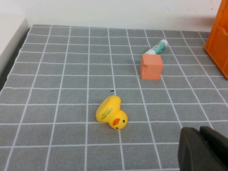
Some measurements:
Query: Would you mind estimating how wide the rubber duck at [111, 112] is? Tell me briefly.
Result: To fit around the rubber duck at [111, 112], the fingers should spread 4 cm.
